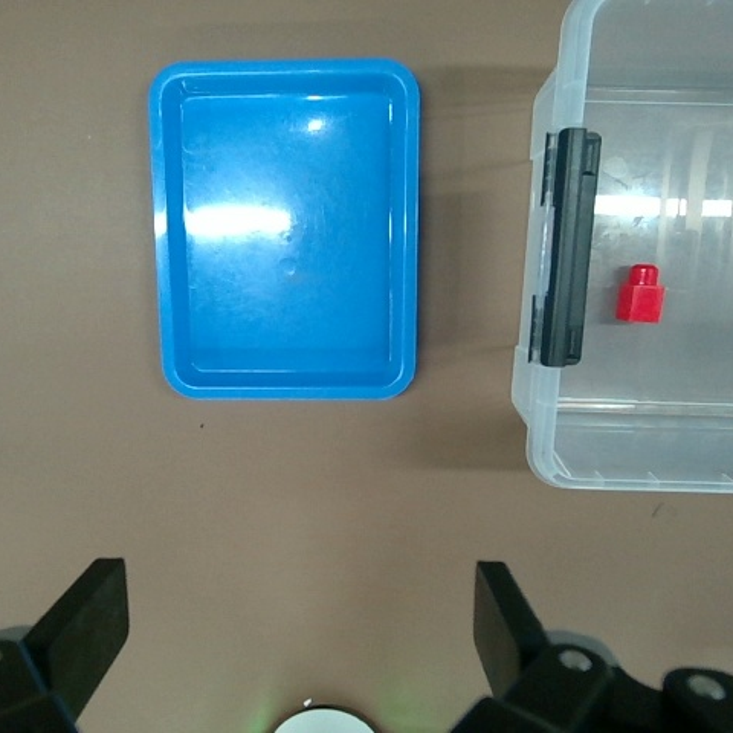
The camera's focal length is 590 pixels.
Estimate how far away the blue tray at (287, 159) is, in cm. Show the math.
Physical size ~ 32.9 cm
Opposite edges: (284, 61), (284, 397)
Size in the image = 397 - 61 = 336 px
Depth = focal length * physical size / size in the image = 590 * 32.9 / 336 = 57.8 cm
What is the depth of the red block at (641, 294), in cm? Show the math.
Physical size ~ 5.9 cm
Opposite edges: (637, 321), (647, 264)
Size in the image = sqrt((647 - 637)**2 + (321 - 264)**2) = 58 px
Depth = focal length * physical size / size in the image = 590 * 5.9 / 58 = 60.0 cm
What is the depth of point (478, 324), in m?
0.631
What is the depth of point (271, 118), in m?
0.597
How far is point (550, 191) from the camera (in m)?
0.451
